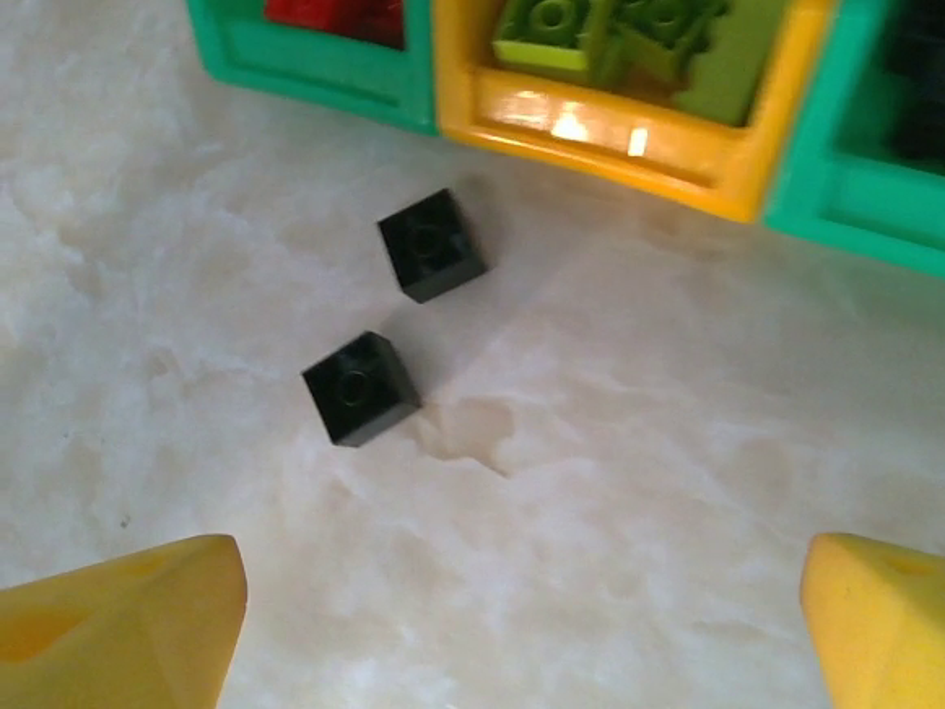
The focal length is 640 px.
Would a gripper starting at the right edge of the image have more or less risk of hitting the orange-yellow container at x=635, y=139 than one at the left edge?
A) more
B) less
A
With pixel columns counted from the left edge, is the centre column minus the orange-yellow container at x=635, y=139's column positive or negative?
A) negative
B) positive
A
